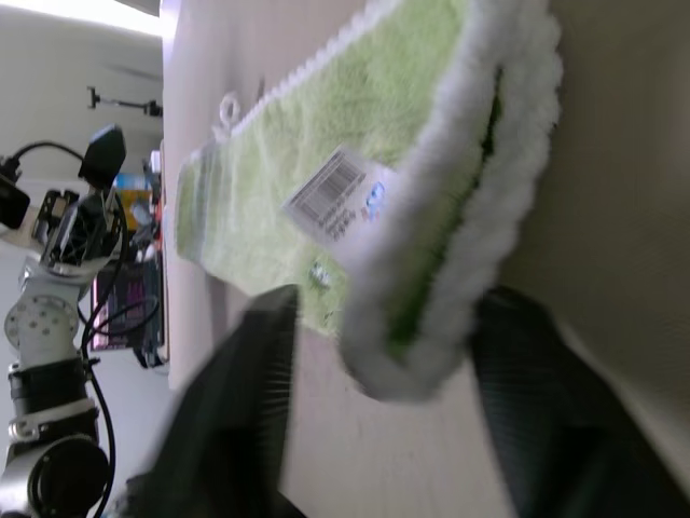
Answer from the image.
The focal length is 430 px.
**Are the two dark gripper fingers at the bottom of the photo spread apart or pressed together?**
The two dark gripper fingers are spread apart.

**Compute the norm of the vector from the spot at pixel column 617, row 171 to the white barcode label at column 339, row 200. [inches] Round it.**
3 in

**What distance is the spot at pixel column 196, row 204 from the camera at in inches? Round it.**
14 in

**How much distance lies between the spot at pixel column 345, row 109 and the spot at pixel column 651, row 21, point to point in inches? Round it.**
3 in

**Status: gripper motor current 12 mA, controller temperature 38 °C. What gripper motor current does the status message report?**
12 mA

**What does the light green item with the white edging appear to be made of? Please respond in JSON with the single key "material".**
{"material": "soft, fluffy fabric"}

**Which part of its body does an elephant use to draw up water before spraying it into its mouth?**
Its trunk

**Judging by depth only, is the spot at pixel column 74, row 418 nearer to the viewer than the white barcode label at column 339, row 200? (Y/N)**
N

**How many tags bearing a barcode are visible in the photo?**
One tag

